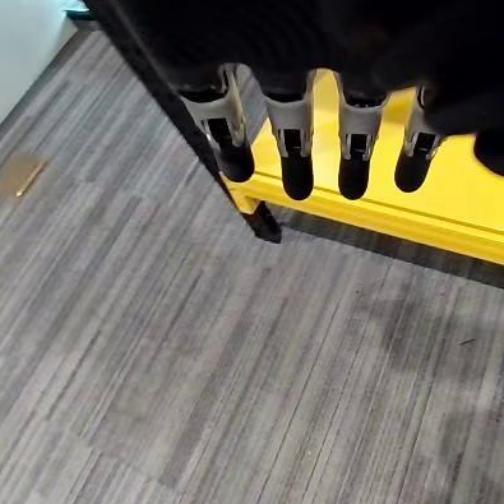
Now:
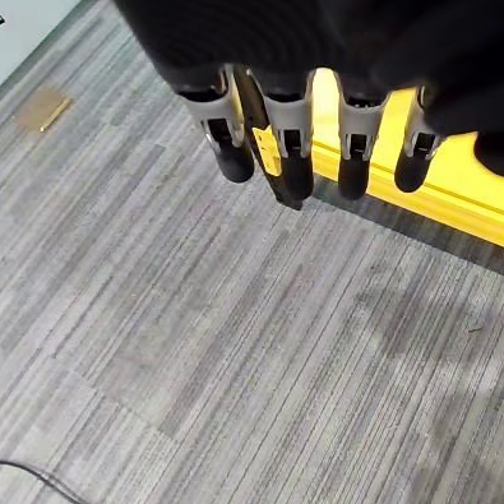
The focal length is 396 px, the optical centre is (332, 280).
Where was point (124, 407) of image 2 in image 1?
[122, 463]
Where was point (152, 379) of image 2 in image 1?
[148, 431]
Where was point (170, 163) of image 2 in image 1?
[147, 212]
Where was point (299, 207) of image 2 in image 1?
[278, 240]
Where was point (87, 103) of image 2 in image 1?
[62, 163]
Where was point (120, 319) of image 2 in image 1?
[111, 373]
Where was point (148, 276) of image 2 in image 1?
[135, 326]
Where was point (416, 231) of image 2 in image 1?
[396, 251]
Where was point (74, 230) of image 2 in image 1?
[59, 288]
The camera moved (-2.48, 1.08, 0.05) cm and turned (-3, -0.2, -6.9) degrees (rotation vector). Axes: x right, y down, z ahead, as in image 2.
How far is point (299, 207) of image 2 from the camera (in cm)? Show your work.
Match in image 1: (278, 240)
Lens distortion: small
Corrected for the turn = (278, 240) rotated by (3, 0.2, 6.9) degrees = (286, 213)
Disparity in x = 286 - 299 = -13 px
Pixels from centre = 286 - 332 = -46 px
Depth = (focal length · move right - pixels from centre · move ahead) / disparity = (396 · (-2.48) - (-46) · 0.05) / (-13) = (-982.08 - (-2.3)) / (-13) = -979.78 / (-13) = 75.4 cm
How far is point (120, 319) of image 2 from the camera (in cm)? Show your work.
Match in image 1: (111, 373)
Lens distortion: small
Corrected for the turn = (111, 373) rotated by (3, 0.2, 6.9) degrees = (107, 325)
Disparity in x = 107 - 120 = -13 px
Pixels from centre = 107 - 332 = -225 px
Depth = (focal length · move right - pixels from centre · move ahead) / disparity = (396 · (-2.48) - (-225) · 0.05) / (-13) = (-982.08 - (-11.25)) / (-13) = -970.83 / (-13) = 74.7 cm
